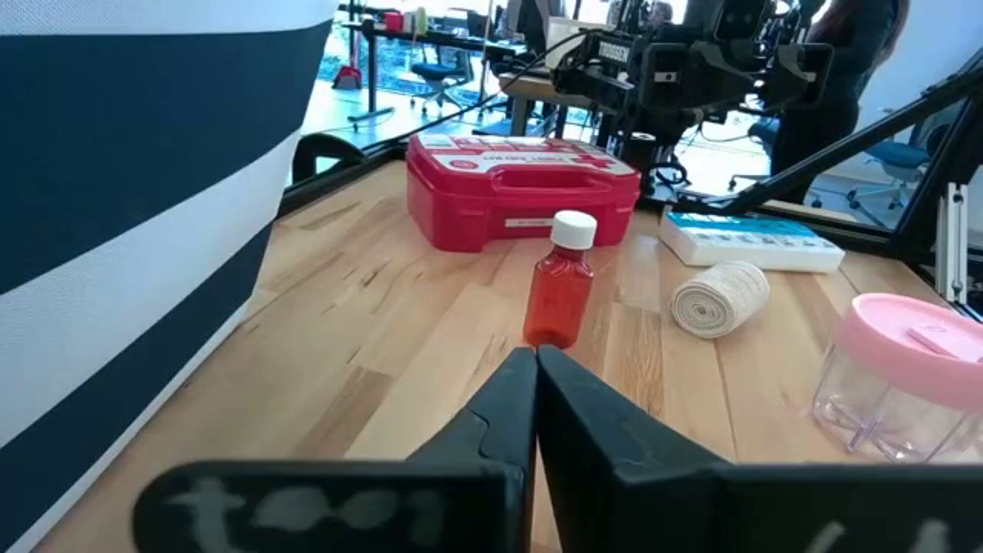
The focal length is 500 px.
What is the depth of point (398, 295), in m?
0.443
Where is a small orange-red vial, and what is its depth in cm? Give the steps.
Pixel: (561, 275)
Edges: (535, 273), (590, 286)
Span in pixels = √((590 - 535)² + (286 - 273)²) = 57 px
True span ≈ 4.2 cm
Distance from the camera = focal length × true span / span in pixels = 500 × 4.2 / 57 = 36.8 cm
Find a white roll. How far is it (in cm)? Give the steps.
Pixel: (718, 298)
Edges: (678, 321), (766, 277)
Span in pixels = √((766 - 678)² + (321 - 277)²) = 98 px
True span ≈ 8.7 cm
Distance from the camera = focal length × true span / span in pixels = 500 × 8.7 / 98 = 44.4 cm
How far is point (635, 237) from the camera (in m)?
0.636
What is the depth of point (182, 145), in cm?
18.8
